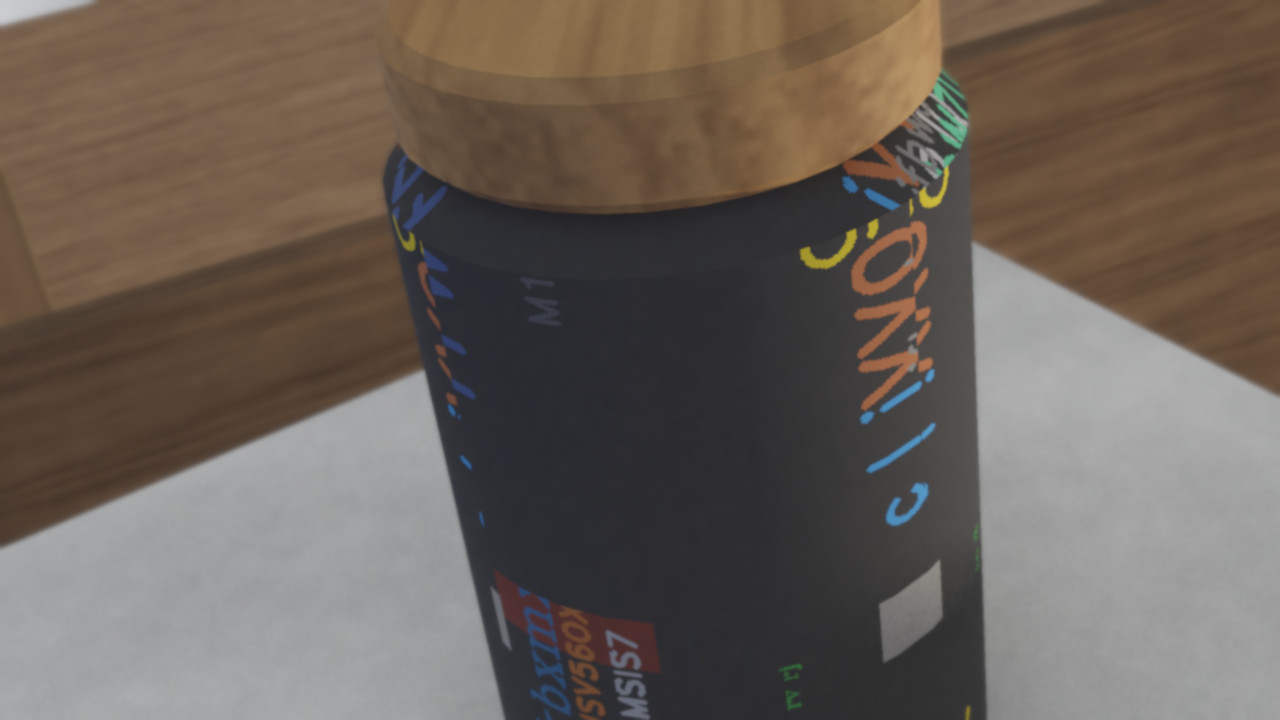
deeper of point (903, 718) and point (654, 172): Point (903, 718)
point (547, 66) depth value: 17.4 centimeters
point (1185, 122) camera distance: 90.1 centimeters
